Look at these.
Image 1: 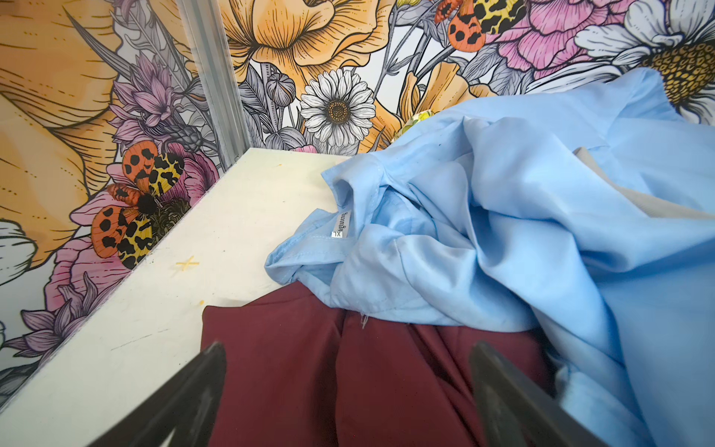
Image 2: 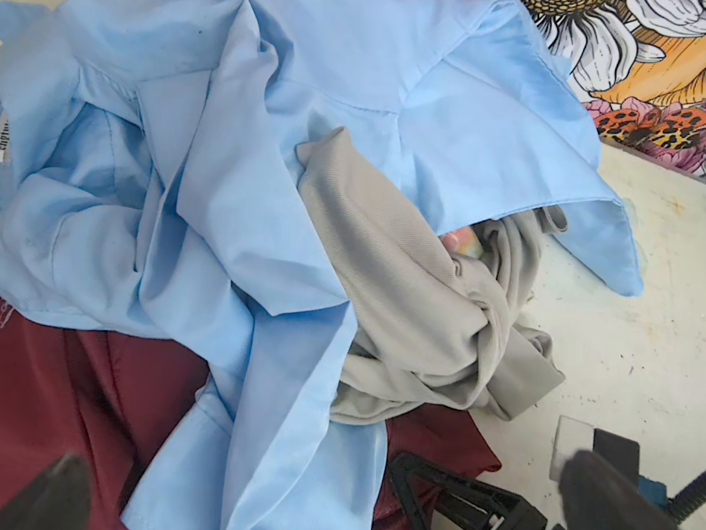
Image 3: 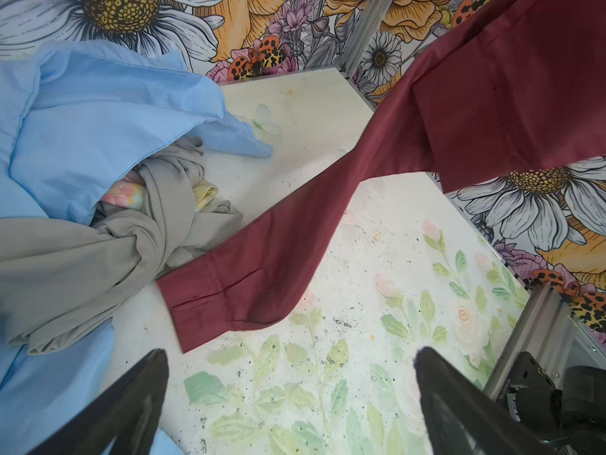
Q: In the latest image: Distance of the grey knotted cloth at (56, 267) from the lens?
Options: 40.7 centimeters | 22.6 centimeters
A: 22.6 centimeters
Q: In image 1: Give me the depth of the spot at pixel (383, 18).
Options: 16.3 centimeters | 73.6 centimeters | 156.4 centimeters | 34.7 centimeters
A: 34.7 centimeters
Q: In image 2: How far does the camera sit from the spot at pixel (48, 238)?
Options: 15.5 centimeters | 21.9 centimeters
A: 21.9 centimeters
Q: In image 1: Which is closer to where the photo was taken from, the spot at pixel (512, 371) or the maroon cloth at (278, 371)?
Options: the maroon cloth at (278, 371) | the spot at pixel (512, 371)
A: the spot at pixel (512, 371)
